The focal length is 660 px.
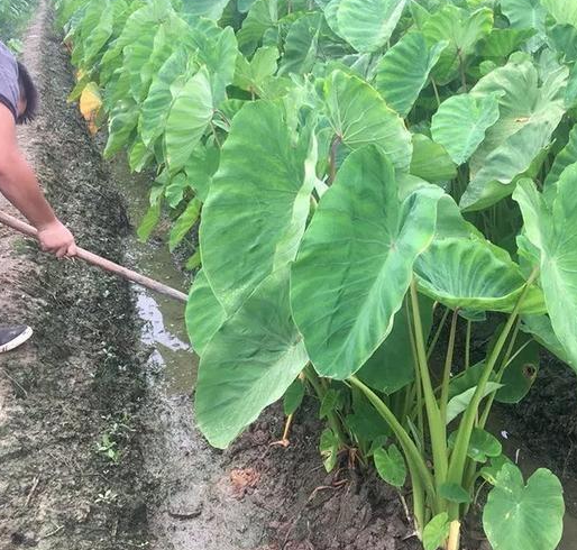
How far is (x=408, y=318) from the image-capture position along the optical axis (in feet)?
4.23

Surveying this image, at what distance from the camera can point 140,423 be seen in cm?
238

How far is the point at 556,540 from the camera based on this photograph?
47.7 inches

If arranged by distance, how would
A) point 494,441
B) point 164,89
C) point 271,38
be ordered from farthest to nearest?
point 271,38 → point 164,89 → point 494,441

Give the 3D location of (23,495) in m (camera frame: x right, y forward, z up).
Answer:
(-0.72, 1.81, -0.60)

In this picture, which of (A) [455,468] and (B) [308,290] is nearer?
(B) [308,290]

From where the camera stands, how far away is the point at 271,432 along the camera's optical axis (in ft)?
7.14

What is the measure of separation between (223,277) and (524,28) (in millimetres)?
1456

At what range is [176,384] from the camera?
2647mm

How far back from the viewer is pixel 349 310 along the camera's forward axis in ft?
3.21

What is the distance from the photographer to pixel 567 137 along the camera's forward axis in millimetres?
1783

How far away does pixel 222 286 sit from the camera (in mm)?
1138

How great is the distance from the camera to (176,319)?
311 cm

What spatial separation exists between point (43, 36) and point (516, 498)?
1128 cm

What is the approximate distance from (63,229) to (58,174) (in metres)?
2.07

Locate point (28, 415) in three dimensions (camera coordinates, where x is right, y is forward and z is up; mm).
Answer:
(-819, 2092, -444)

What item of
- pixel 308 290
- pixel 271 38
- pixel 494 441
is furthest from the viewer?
pixel 271 38

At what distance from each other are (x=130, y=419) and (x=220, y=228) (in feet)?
4.72

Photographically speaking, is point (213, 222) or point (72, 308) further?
point (72, 308)

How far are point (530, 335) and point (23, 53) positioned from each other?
8.42 m

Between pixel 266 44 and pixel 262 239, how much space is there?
1790 millimetres

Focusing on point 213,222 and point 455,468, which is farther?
point 455,468

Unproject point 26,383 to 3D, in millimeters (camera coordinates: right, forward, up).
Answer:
(-881, 2229, -364)
